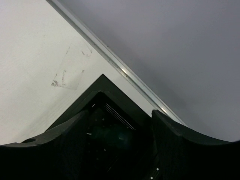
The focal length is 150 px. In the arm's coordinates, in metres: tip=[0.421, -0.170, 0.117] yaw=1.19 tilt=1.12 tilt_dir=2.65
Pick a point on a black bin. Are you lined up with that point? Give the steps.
Black bin: at (98, 87)
Spot straight below the gripper: (107, 121)
Offset right in the picture ≈ -0.022 m
Offset up in the picture ≈ 0.028 m
Picture right, in the arm's axes = (cos(yaw), sin(yaw)) = (cos(1.19), sin(1.19)) = (0.372, 0.928)
Picture up, in the arm's axes = (-sin(yaw), cos(yaw)) = (-0.928, 0.372)
Move = offset right × picture right + offset up × picture up = -0.022 × (0.372, 0.928) + 0.028 × (-0.928, 0.372) = (-0.034, -0.010) m
New position = tip + move = (0.421, -0.170) + (-0.034, -0.010) = (0.387, -0.180) m
Length of the move = √((-0.034)² + (-0.010)²) = 0.035 m
Lined up (within 0.02 m)? 0.035 ≥ 0.02, so no
